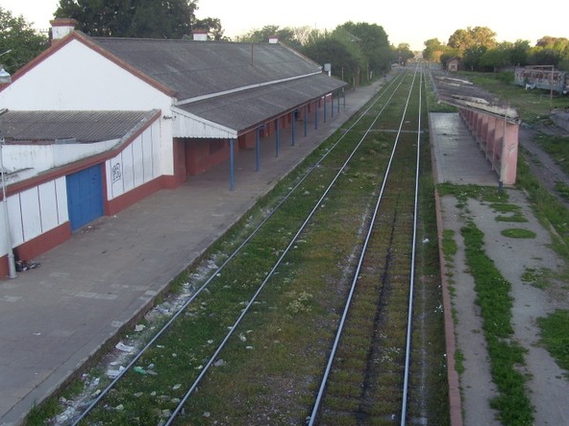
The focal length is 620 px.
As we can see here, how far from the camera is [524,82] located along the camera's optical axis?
7430cm

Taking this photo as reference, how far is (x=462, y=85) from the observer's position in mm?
47626

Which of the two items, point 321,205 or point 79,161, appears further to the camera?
point 321,205

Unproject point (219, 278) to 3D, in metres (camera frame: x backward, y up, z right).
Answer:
(-13.57, -1.43, -1.41)

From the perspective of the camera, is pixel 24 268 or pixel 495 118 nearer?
pixel 24 268

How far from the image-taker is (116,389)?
9085 millimetres

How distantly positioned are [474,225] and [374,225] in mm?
2745

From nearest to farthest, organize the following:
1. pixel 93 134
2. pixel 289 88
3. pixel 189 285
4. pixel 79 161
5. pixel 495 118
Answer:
1. pixel 189 285
2. pixel 79 161
3. pixel 93 134
4. pixel 495 118
5. pixel 289 88

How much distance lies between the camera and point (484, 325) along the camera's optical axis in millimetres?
10680

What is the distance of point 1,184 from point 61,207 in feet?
8.84

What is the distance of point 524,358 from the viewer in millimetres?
9544

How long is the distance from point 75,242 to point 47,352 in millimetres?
6220

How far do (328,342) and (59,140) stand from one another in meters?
10.5

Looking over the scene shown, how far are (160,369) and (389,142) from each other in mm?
26323

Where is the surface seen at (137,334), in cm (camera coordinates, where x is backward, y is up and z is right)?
(-1091, -212, -256)

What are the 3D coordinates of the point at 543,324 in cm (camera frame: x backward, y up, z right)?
(-1073, -193, 447)

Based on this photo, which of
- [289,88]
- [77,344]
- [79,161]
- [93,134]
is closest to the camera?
[77,344]

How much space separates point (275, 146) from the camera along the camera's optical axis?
32193 millimetres

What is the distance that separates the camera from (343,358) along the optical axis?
9999 mm

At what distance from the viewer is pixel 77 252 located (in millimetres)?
14929

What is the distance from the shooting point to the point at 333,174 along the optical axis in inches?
995

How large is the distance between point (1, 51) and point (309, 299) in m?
34.4

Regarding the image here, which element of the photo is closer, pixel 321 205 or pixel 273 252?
pixel 273 252
